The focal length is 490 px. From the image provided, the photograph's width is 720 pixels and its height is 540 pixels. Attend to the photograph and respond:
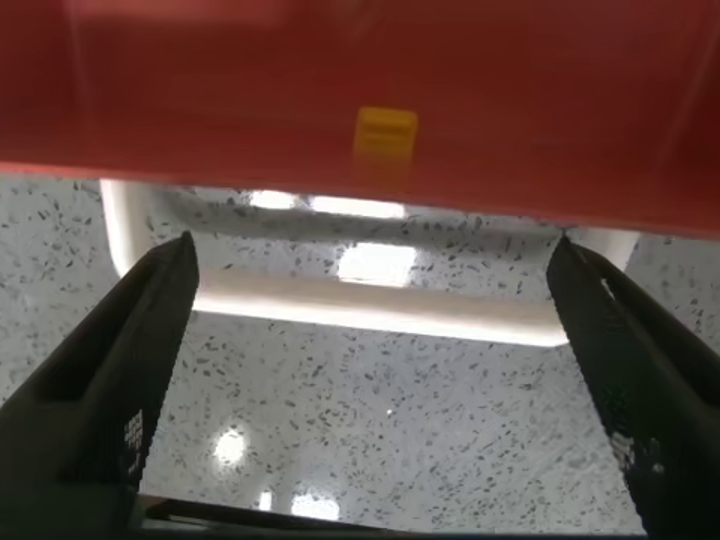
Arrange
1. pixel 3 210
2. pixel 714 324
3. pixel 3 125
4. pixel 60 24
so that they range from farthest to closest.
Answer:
pixel 714 324
pixel 3 210
pixel 60 24
pixel 3 125

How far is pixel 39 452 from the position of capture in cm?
6.7

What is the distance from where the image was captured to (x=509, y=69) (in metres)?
0.152

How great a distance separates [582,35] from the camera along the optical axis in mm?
148

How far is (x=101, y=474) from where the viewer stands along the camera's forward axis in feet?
0.249

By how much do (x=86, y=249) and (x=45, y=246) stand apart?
1.6cm

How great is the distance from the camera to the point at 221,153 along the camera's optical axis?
11.2 cm

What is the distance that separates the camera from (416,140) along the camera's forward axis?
0.160m

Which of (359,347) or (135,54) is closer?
(135,54)

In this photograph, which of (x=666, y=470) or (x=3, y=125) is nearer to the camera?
(x=666, y=470)

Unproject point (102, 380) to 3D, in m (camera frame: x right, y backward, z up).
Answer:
(-0.043, -0.079, -0.019)

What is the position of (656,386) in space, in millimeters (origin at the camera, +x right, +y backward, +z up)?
(51, -85, -20)

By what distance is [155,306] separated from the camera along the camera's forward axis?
9.9cm

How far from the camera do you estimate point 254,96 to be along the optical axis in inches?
6.05

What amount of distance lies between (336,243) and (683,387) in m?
0.122

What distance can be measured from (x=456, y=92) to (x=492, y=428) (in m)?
0.149

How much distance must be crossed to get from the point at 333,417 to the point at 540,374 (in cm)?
9.3

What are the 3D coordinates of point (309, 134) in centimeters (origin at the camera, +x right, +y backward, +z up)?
(-1.5, -14.7, 4.1)

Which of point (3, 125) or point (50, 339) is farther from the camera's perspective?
point (50, 339)

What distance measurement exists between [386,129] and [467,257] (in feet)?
0.257

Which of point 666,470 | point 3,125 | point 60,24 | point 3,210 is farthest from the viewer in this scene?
point 3,210

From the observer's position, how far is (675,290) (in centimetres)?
19.2

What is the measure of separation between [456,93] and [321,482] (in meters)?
0.190
